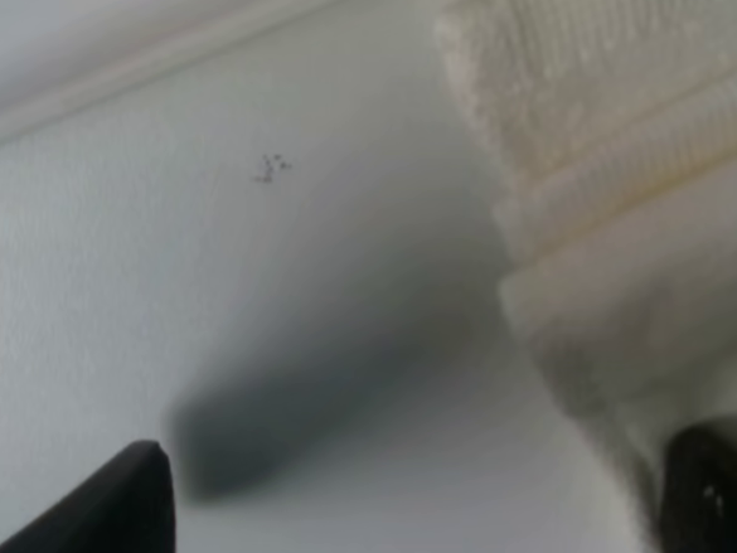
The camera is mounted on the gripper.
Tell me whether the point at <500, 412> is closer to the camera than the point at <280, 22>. no
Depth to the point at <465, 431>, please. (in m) 0.118m
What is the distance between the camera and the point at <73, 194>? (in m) 0.103m
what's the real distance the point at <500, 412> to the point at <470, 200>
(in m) 0.036m
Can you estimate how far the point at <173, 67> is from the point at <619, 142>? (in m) 0.057m
